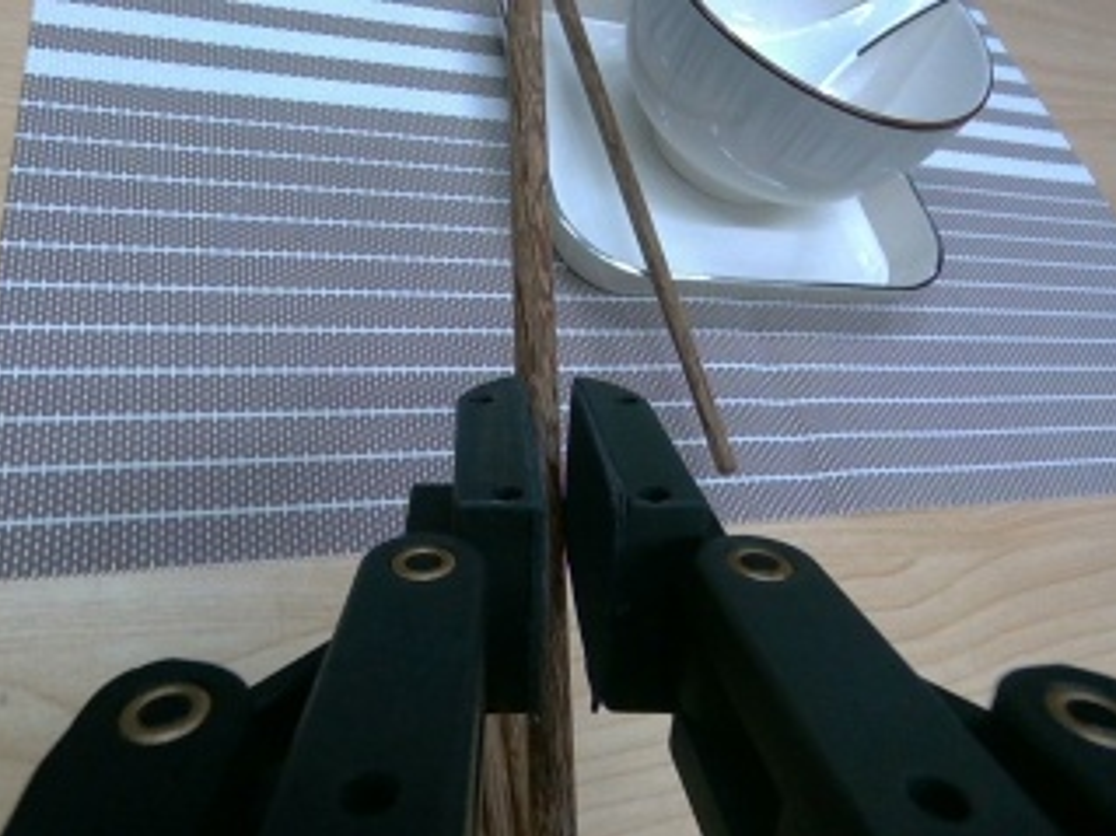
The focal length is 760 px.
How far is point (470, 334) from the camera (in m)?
0.220
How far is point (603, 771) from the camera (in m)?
0.174
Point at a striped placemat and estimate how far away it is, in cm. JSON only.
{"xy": [250, 306], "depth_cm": 20.5}
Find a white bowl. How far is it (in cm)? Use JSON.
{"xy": [802, 96], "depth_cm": 20.4}
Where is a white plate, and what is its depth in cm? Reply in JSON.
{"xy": [858, 243], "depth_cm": 28.3}
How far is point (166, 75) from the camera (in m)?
0.235
